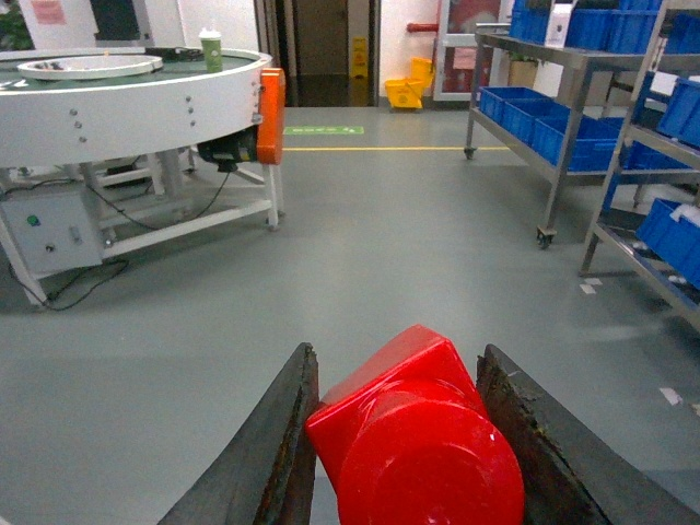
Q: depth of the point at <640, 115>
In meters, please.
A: 1.645 m.
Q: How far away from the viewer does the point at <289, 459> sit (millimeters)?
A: 70 mm.
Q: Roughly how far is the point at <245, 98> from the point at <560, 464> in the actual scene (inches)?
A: 81.5 in.
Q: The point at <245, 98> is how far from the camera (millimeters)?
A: 1907 mm.
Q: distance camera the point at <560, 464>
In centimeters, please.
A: 6.5 cm.
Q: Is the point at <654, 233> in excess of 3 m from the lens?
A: No.
